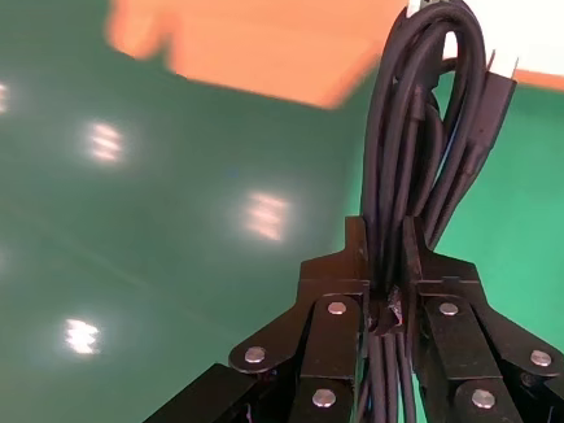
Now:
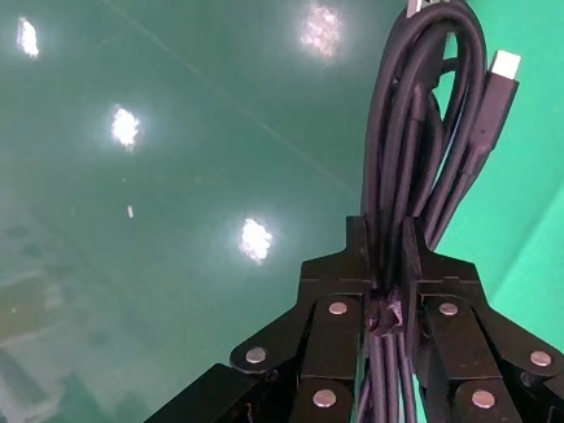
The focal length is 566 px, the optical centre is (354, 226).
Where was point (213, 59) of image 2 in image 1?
[139, 306]
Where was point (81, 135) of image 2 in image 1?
[23, 389]
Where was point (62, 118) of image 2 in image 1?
[5, 375]
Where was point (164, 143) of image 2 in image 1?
[103, 388]
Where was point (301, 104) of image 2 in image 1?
[222, 339]
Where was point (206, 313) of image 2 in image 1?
out of view
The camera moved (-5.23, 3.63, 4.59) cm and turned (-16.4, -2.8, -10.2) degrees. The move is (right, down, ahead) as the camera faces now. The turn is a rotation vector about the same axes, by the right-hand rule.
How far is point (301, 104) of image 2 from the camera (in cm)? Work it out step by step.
In image 1: (222, 339)
Lens distortion: small
With the camera's turn undone = (222, 339) rotated by (16.4, 2.8, 10.2) degrees = (249, 154)
Shift in x = 249 - 301 = -52 px
Pixels from centre = 249 - 354 = -105 px
Depth = (focal length * move right - pixels from centre * move ahead) / shift = (566 * (-5.23) - (-105) * 4.59) / (-52) = (-2960.18 - (-481.95)) / (-52) = -2478.23 / (-52) = 47.7 cm
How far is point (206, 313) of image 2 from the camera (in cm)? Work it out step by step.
In image 1: out of view, so can't triangulate
Estimated depth ~ 65.1 cm
